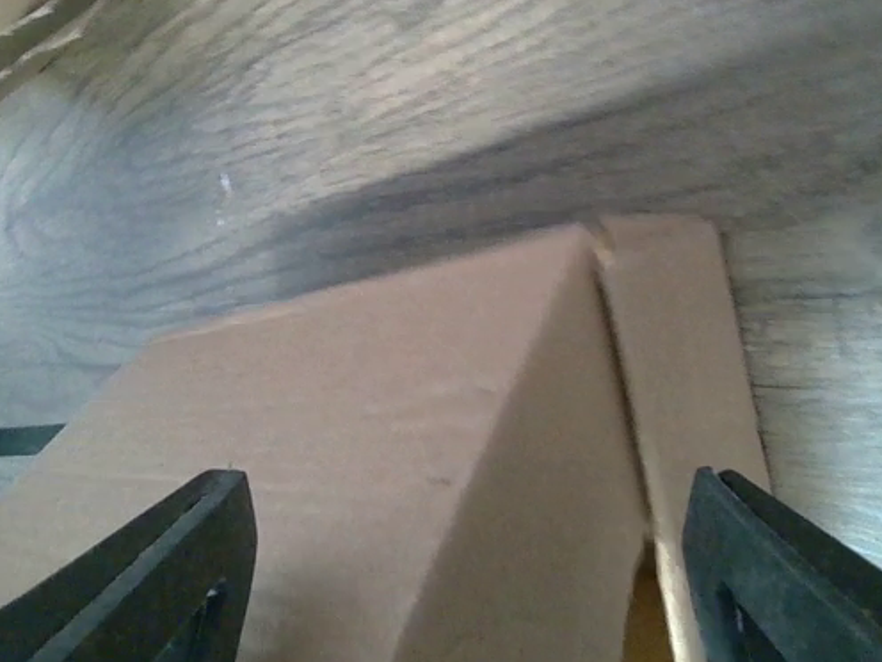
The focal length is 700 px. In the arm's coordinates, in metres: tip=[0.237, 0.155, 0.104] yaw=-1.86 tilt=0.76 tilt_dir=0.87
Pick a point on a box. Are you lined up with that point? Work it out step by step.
Box: pixel (472, 436)
Going straight down, the gripper lands at: (470, 510)
Offset right in the image ≈ -0.005 m
Offset up in the image ≈ 0.007 m
Image right, in the arm's axes = (cos(yaw), sin(yaw)) = (cos(-1.86), sin(-1.86)) = (-0.285, -0.958)
Image up, in the arm's axes = (-sin(yaw), cos(yaw)) = (0.958, -0.285)
Move = offset right · image right + offset up · image up = -0.005 · (-0.285, -0.958) + 0.007 · (0.958, -0.285) = (0.008, 0.003) m
Target = tip + move = (0.237, 0.155) + (0.008, 0.003) = (0.245, 0.158) m
Length of the move = √(0.008² + 0.003²) = 0.009 m
Lined up (within 0.02 m)? 0.009 < 0.02, so yes
